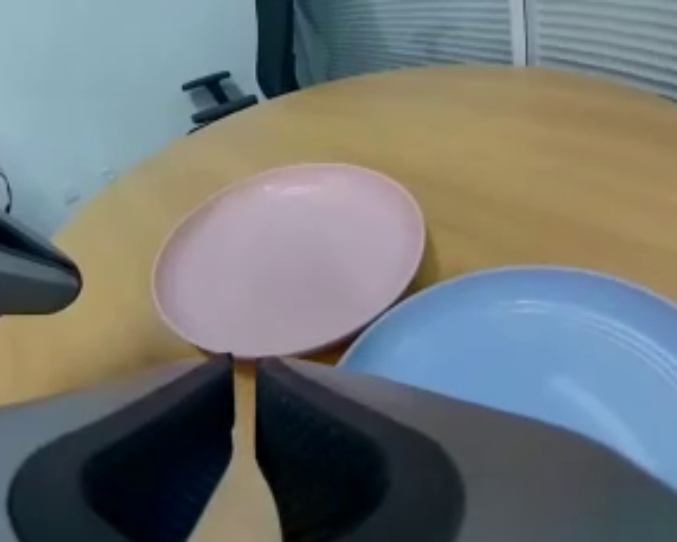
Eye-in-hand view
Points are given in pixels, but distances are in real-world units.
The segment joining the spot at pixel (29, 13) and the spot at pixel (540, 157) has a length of 1.942 meters.
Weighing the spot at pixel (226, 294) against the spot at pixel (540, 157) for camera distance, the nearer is the spot at pixel (226, 294).
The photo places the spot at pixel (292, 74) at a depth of 1.260 meters.
